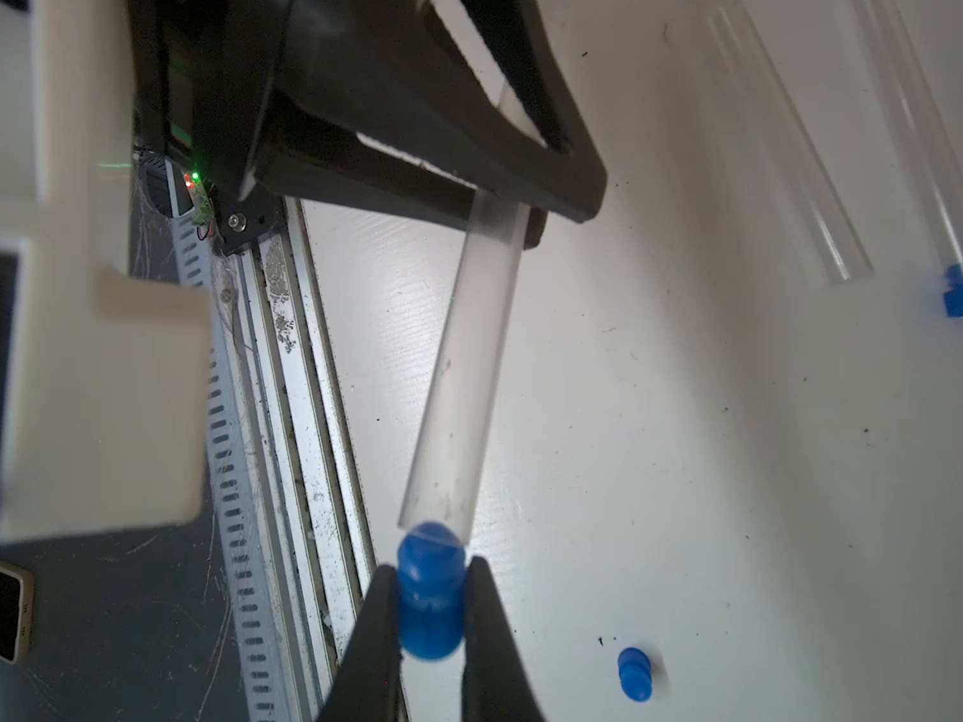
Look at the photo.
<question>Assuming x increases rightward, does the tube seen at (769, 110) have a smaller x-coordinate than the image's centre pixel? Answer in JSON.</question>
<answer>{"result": "no"}</answer>
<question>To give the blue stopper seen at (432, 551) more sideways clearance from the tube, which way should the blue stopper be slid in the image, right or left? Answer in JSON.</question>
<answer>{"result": "left"}</answer>
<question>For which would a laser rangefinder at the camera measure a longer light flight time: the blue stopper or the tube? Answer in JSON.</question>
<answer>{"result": "the tube"}</answer>
